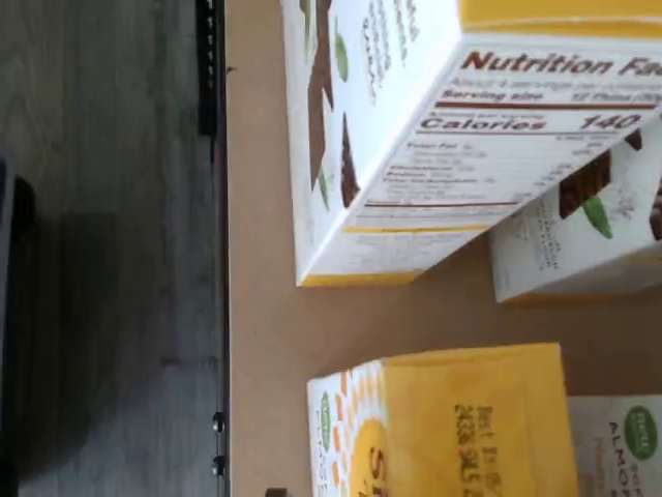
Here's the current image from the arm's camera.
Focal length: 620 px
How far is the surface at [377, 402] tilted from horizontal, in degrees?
87
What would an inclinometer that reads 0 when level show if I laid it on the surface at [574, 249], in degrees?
88
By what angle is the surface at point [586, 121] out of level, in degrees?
89
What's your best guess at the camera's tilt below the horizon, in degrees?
73
